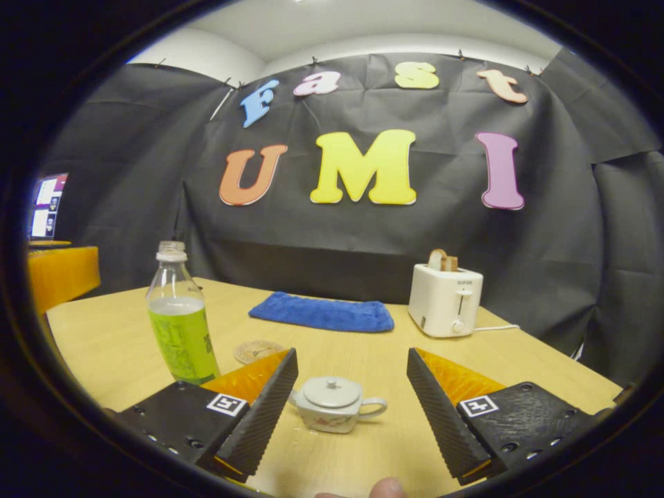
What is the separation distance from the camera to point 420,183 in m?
0.63

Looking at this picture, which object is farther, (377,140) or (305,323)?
(377,140)

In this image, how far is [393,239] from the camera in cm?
65.3

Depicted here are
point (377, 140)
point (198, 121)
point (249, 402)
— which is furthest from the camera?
point (198, 121)

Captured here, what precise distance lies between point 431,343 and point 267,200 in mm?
750

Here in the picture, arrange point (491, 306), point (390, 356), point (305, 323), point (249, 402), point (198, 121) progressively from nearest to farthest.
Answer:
point (249, 402)
point (390, 356)
point (305, 323)
point (491, 306)
point (198, 121)

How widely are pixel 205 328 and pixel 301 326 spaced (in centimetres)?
31.4

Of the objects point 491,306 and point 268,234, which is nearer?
point 491,306

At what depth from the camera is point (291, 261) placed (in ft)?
2.46

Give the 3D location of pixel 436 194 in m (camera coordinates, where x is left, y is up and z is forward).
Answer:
(-0.320, 0.197, 0.610)

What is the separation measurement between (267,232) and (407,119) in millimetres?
711

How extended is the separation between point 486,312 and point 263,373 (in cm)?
68.1

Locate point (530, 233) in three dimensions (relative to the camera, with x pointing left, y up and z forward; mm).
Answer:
(-620, 63, 483)

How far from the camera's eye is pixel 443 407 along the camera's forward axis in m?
0.06

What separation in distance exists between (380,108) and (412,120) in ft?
0.49

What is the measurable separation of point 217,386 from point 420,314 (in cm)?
47.9

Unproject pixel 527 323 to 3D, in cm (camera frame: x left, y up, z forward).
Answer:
(-63.6, -27.9, 47.2)

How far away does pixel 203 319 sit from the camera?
177 mm

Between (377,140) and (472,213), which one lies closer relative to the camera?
(472,213)

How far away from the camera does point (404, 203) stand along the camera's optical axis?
2.132 ft

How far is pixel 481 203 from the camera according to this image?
54.8 centimetres

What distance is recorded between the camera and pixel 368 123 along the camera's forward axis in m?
0.71

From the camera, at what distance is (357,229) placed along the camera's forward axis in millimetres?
690
